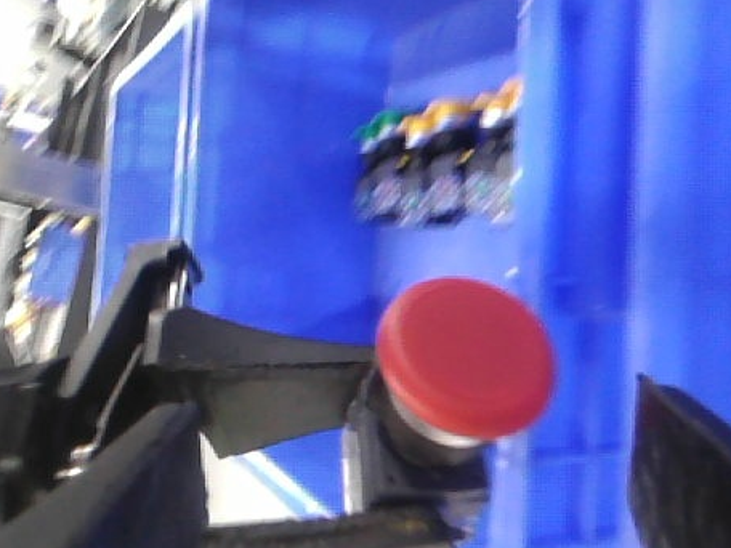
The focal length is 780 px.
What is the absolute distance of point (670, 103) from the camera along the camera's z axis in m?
0.179

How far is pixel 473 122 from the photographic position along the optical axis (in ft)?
1.647

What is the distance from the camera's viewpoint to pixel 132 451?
100 millimetres

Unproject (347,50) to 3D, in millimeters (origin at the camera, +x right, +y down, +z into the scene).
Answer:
(-15, -184, 642)

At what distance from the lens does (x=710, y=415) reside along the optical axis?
0.102 meters

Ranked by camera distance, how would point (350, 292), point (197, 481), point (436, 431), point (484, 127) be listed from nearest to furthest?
1. point (197, 481)
2. point (436, 431)
3. point (484, 127)
4. point (350, 292)

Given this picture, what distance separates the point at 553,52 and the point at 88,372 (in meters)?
0.146

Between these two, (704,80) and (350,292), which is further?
(350,292)

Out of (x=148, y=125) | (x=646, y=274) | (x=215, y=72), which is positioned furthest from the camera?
(x=148, y=125)

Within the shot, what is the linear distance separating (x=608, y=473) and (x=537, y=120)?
0.102 metres

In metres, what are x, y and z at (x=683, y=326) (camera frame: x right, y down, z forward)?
(0.071, 0.012, 0.173)

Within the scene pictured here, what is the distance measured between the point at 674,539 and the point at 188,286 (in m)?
0.156

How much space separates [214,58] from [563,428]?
0.464m

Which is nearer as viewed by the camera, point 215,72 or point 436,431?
point 436,431

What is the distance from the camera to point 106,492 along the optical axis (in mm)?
91

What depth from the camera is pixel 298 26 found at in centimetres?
62.1

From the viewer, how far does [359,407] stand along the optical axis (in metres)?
0.182

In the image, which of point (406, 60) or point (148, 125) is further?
point (148, 125)

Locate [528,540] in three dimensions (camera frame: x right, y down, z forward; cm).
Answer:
(4.3, 7.1, 21.1)

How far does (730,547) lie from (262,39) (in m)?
0.583

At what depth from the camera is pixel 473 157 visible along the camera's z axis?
1.625ft

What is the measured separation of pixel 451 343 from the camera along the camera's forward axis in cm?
14.4

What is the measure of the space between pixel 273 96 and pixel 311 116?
35mm
